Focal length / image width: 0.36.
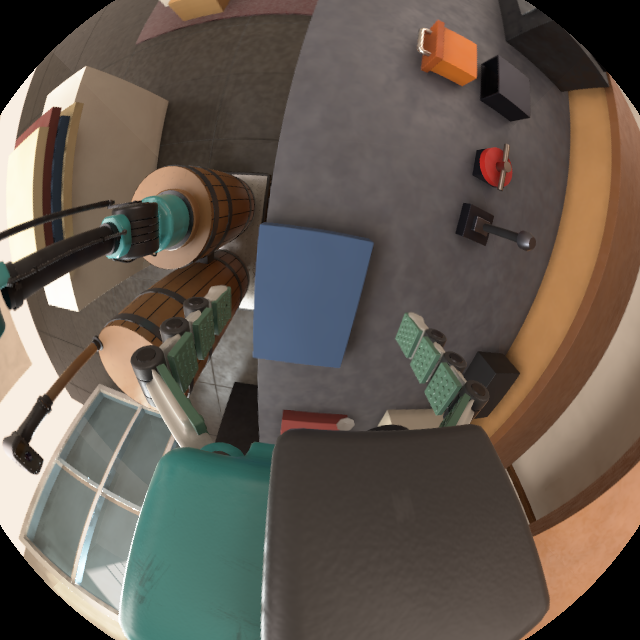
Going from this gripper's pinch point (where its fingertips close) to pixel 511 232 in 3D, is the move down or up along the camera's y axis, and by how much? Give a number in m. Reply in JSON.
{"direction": "up", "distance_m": 0.181}

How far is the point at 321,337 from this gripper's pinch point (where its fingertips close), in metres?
0.444

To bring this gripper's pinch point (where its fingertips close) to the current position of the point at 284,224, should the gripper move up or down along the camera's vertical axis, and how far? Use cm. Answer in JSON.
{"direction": "up", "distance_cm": 21.4}

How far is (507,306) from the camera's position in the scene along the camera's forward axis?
2.028 ft

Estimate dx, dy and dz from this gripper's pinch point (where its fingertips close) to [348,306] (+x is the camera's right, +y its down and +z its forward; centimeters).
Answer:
(7.0, -2.8, 39.9)

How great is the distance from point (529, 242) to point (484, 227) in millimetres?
153

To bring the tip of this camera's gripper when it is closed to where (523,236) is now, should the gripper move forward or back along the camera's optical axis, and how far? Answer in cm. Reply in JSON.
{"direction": "forward", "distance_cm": 15.0}

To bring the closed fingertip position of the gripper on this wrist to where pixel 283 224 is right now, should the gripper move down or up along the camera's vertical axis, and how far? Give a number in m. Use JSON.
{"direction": "up", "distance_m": 0.213}

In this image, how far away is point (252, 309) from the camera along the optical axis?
140.1 centimetres

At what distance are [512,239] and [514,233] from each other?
1.4 centimetres

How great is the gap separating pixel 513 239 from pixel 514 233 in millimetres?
13

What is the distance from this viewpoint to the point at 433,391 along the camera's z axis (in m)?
0.105

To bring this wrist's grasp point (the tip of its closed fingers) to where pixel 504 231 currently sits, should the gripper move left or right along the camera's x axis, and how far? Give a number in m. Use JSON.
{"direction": "right", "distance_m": 0.404}

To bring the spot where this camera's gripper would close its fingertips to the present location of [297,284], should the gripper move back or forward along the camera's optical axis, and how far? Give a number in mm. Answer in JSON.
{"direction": "forward", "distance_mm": 367}

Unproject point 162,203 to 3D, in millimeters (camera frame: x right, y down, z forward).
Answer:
(-408, -301, 441)

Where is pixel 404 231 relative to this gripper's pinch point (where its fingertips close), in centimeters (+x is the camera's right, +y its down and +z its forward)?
(20.8, -21.2, 35.6)

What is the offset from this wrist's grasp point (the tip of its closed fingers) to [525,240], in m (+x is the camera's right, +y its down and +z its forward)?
(0.399, -0.150, 0.148)

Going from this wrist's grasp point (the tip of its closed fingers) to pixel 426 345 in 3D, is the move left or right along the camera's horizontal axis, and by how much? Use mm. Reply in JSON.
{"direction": "right", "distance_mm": 61}

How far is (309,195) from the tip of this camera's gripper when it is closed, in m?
0.417

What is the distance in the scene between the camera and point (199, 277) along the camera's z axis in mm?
809
